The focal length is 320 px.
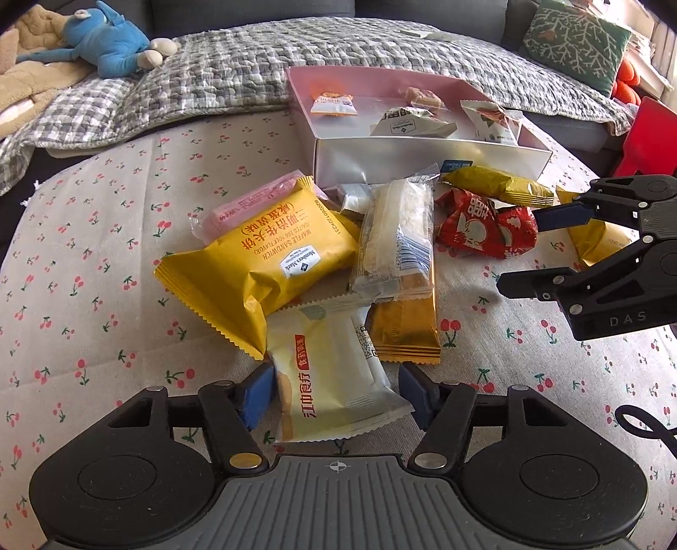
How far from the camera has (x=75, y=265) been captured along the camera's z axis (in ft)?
0.635

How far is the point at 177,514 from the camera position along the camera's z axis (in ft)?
0.134

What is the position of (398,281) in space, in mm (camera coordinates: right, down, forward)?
(30, -6, 160)

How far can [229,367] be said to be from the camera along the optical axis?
0.164 metres

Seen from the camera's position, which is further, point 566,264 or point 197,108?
point 197,108

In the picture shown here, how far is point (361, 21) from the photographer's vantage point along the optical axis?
0.560 meters

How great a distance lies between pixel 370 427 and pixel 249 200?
0.525 feet

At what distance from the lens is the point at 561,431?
0.060 metres

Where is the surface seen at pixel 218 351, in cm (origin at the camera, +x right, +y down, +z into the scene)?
(-6.8, 3.3, 16.8)

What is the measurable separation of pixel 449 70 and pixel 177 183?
1.384 ft

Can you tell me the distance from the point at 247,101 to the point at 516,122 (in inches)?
12.17

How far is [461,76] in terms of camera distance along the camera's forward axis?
38.2cm

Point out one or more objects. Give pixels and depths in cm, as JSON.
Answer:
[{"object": "pink packet", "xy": [246, 203], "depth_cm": 20.0}, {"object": "cream packet", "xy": [334, 381], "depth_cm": 13.2}, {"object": "gold packet", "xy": [406, 326], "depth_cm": 17.0}]

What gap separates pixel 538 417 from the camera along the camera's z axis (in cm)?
7.4

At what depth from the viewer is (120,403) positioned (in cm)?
14.2

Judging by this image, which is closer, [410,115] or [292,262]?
[292,262]

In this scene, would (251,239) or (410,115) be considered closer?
(251,239)

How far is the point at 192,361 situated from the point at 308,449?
8.2cm
